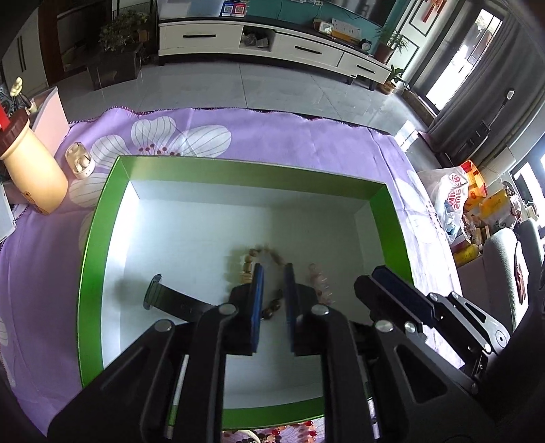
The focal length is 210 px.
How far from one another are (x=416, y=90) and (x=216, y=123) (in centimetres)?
293.8

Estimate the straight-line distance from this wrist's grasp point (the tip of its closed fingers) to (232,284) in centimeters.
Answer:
7.9

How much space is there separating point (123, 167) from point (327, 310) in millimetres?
199

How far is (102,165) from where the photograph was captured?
8.33 inches

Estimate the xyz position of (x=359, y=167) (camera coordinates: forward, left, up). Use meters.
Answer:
(0.325, -0.146, 0.082)

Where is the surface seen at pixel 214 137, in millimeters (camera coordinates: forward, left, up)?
(277, 82, 112)

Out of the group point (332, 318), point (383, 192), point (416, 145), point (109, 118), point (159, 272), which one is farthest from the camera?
point (416, 145)

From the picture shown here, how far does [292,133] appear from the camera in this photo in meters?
0.322

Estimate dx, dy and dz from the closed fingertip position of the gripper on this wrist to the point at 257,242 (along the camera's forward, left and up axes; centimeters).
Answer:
(8.8, 1.5, 0.7)

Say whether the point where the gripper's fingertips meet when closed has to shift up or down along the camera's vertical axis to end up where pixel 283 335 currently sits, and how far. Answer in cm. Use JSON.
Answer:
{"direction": "down", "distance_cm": 8.0}

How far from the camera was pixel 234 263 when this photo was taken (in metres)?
0.202

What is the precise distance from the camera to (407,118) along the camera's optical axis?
1.706m

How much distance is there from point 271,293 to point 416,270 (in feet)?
0.749

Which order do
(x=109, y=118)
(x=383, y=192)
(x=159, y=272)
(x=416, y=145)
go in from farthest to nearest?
(x=416, y=145) > (x=109, y=118) > (x=383, y=192) > (x=159, y=272)

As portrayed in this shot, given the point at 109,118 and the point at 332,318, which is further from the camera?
the point at 109,118

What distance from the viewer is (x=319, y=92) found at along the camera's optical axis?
1354 millimetres

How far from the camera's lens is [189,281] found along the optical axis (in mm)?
183

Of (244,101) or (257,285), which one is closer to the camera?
(257,285)

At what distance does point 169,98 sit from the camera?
37.83 inches

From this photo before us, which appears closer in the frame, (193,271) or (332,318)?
(332,318)

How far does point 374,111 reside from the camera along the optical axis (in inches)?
58.39

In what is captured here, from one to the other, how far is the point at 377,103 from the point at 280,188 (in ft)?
6.616

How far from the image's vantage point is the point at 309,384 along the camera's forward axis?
0.519ft

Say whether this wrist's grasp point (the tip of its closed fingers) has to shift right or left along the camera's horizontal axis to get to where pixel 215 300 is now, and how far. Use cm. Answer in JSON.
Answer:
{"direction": "left", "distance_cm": 5.3}

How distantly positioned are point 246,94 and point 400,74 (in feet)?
6.411

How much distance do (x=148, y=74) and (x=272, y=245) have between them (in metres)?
1.600

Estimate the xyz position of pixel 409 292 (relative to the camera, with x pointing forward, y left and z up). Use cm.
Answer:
(10.7, -8.8, -4.9)
